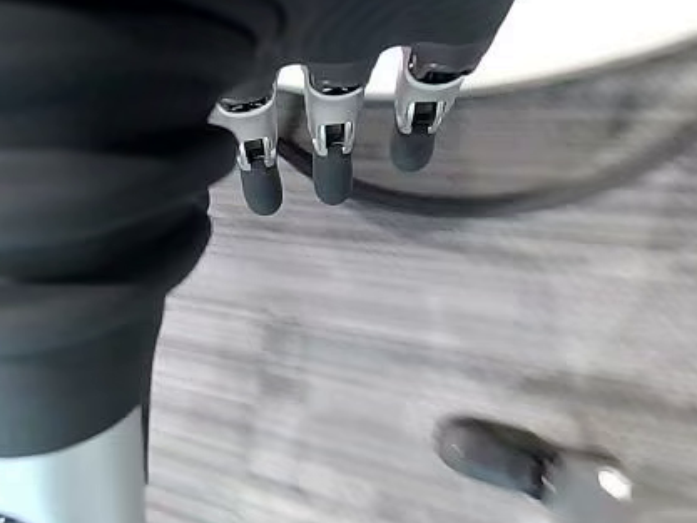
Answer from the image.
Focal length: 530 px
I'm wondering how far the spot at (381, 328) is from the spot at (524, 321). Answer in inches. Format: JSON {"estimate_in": 6.4}
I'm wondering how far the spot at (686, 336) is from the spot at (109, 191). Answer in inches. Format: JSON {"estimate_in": 25.7}
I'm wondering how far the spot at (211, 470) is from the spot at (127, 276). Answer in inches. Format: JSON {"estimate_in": 30.1}
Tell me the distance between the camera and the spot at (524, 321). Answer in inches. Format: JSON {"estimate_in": 24.9}
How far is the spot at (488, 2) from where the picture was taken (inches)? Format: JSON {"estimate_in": 4.1}
